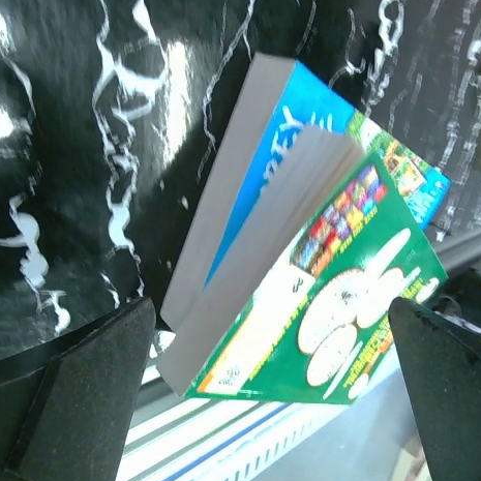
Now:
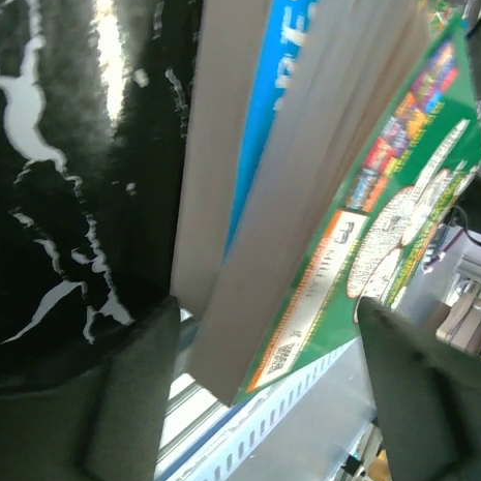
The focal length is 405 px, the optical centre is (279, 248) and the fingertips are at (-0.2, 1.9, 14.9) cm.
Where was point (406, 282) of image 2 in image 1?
[367, 370]
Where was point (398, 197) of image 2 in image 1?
[347, 274]
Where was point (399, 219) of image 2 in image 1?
[351, 297]
